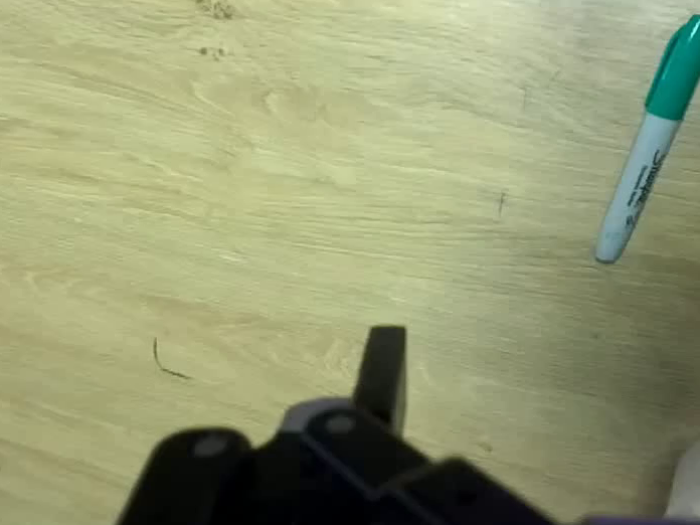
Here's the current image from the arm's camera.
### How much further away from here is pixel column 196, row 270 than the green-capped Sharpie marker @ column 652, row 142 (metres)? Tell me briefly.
Pixel column 196, row 270 is farther by 0.159 m.

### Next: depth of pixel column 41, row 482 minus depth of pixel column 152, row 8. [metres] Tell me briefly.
Pixel column 41, row 482 is farther by 0.210 m.

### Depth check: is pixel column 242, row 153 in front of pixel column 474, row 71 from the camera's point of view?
No

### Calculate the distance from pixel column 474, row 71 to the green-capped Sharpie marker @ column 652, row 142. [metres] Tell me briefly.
Around 0.105 m, point to point.

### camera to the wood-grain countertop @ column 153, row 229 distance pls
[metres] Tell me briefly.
It's 0.529 m away.

